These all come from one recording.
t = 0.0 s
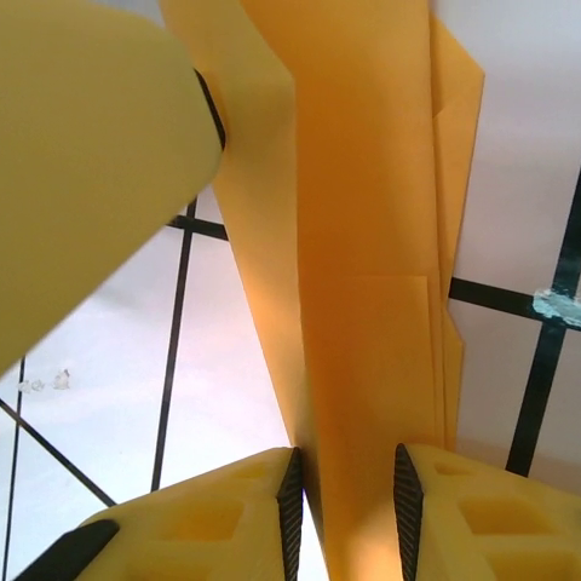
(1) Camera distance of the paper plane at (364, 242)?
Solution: 9.4 centimeters
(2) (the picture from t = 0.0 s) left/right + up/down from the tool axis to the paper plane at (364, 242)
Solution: Right by 0.3 centimeters; up by 4.0 centimeters
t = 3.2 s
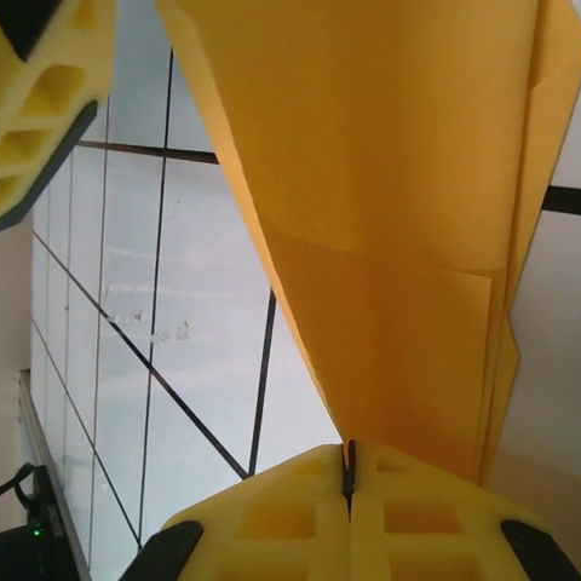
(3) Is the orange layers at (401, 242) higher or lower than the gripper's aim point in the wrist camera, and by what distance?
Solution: Up by 4.2 centimeters
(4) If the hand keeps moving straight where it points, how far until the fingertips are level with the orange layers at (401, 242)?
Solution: 1.5 centimeters
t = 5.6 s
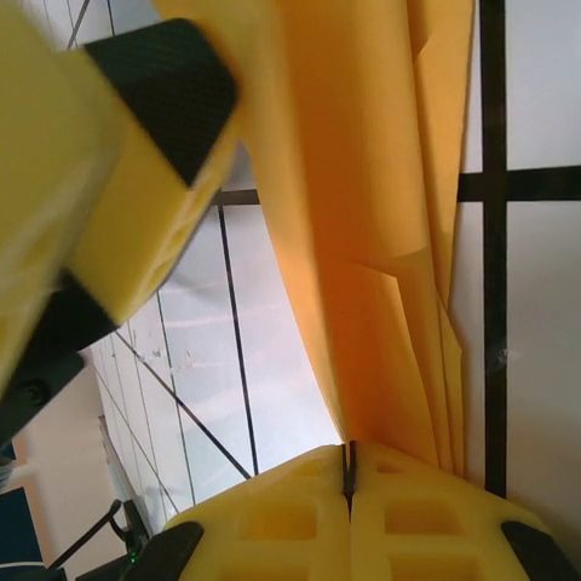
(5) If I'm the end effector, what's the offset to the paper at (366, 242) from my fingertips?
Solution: Right by 0.2 centimeters; up by 4.4 centimeters; forward by 0.8 centimeters
